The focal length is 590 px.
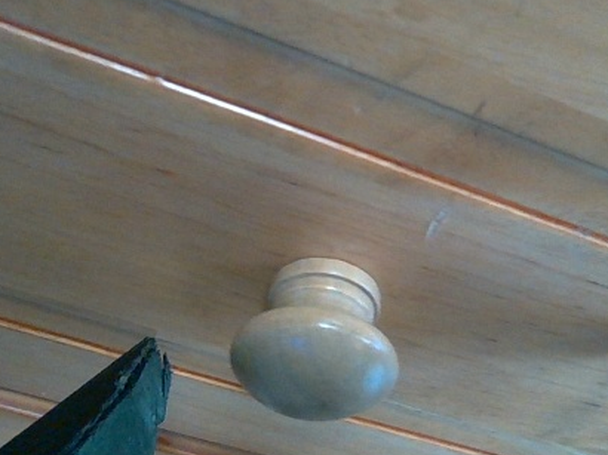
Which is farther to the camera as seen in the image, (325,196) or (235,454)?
(235,454)

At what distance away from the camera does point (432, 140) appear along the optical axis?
0.075 m

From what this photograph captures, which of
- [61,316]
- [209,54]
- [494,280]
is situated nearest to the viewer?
[209,54]

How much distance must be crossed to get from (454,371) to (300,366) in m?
0.041

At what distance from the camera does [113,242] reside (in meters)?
0.098

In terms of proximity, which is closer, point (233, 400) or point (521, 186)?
point (521, 186)

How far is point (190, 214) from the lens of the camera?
91 mm

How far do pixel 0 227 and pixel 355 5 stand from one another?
69 mm

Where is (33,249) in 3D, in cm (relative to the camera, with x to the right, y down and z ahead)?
(-4.5, 0.4, 10.2)

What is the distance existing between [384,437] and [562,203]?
77 millimetres

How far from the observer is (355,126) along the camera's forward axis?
7.6 centimetres

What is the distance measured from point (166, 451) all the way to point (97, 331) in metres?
0.053

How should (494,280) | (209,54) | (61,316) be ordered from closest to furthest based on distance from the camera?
(209,54) → (494,280) → (61,316)

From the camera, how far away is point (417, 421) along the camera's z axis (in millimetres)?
126

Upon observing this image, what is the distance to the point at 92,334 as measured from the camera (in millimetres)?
118

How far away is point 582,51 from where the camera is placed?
64mm

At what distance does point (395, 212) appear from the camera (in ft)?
0.279

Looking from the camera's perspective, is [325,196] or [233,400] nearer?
[325,196]

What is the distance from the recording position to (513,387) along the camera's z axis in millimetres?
113

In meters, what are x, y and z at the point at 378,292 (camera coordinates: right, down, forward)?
(0.012, 0.011, 0.096)

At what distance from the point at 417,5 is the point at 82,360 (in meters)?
0.100

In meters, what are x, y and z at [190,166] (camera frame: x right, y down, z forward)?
(-0.016, -0.009, 0.084)
